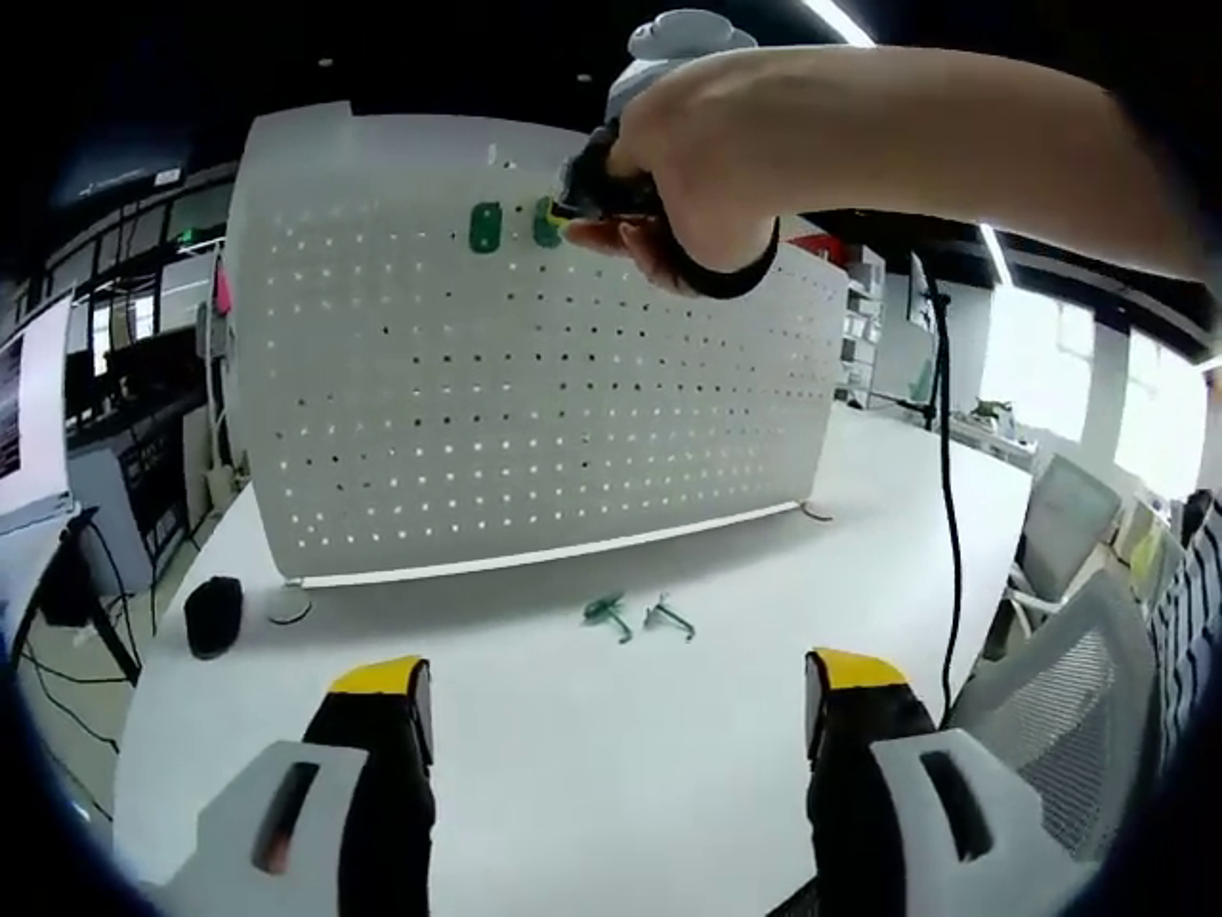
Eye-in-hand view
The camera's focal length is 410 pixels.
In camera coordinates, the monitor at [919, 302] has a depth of 148.7 cm.
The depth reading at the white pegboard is 30.0 cm.
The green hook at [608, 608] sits 33.8 cm from the camera.
